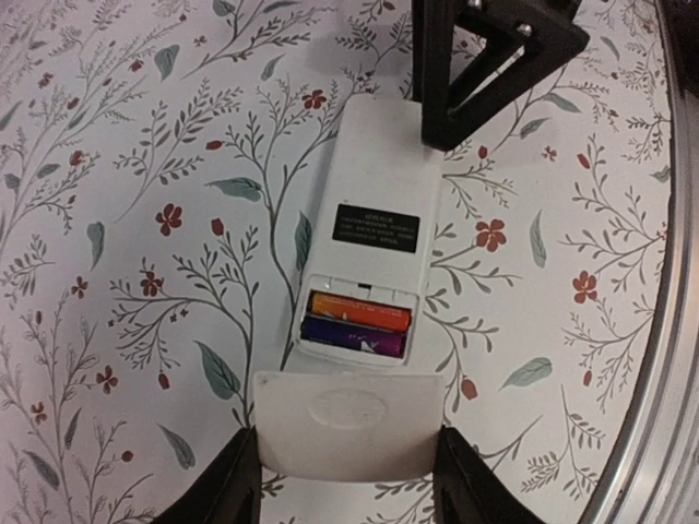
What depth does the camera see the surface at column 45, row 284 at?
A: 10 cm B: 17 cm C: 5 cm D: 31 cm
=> B
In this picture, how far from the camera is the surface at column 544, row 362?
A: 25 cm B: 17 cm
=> B
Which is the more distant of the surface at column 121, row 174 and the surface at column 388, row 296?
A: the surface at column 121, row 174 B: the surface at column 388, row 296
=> A
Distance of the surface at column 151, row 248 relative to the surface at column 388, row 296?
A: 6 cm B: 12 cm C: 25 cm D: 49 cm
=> B
